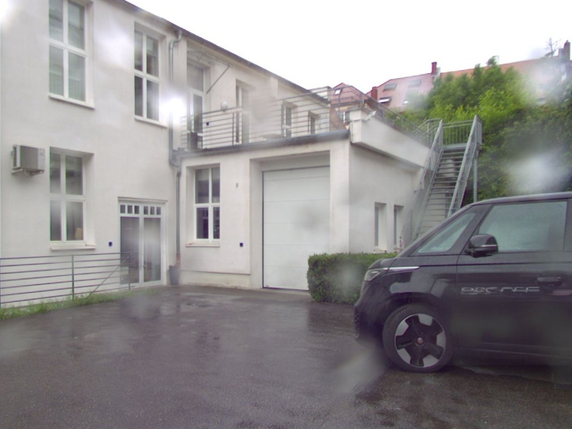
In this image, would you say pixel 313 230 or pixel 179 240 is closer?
pixel 313 230

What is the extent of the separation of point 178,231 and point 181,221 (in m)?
0.34

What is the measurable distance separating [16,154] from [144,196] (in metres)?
4.34

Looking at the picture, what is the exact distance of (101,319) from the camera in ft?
41.3

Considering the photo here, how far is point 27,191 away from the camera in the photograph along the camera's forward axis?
10.7 metres

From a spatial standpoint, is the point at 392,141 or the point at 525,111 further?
the point at 525,111

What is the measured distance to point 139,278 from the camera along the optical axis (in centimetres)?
1393

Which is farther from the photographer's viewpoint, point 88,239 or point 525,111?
point 525,111

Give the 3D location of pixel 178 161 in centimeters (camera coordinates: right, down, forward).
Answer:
(-335, -161, 1498)

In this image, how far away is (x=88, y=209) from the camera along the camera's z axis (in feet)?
40.9

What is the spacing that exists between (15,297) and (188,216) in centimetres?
590

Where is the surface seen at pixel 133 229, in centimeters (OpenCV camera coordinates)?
(-518, 50, 1611)

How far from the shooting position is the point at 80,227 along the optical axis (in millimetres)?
13476

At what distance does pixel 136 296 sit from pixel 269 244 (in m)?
4.57

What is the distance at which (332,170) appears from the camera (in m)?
12.6

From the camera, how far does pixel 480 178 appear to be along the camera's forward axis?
2125cm

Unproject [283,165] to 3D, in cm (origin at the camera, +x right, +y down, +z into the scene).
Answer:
(-12, -136, 1405)

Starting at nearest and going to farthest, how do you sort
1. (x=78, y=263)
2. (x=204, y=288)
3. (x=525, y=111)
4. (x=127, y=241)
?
(x=78, y=263), (x=204, y=288), (x=127, y=241), (x=525, y=111)

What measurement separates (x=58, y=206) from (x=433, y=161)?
1302 cm

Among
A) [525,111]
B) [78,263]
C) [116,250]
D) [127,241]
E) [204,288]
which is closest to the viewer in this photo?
[78,263]

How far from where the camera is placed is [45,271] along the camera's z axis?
36.2 ft

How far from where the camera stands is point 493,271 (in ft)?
17.1

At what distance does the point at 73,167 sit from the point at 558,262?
445 inches
